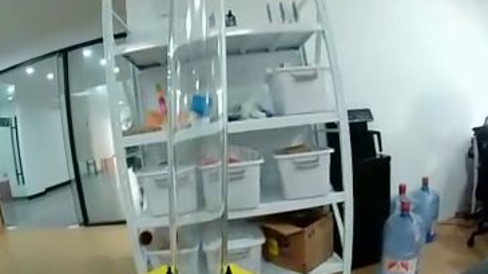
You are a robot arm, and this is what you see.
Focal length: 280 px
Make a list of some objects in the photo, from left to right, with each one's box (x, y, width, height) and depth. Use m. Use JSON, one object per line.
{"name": "white metal shelf", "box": [115, 23, 207, 47], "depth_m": 1.441}
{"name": "white metal shelf", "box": [123, 111, 215, 36], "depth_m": 1.318}
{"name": "white metal shelf", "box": [134, 191, 211, 38], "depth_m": 1.337}
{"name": "white plastic bin", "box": [138, 166, 60, 51], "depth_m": 1.346}
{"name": "white plastic bin", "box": [198, 147, 67, 64], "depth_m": 1.288}
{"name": "brown cardboard box", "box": [261, 211, 73, 62], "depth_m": 1.362}
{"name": "white plastic bin", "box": [269, 67, 67, 48], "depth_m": 1.300}
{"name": "white plastic bin", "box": [273, 148, 60, 51], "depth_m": 1.317}
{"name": "blue water bottle", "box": [412, 176, 28, 67], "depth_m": 1.505}

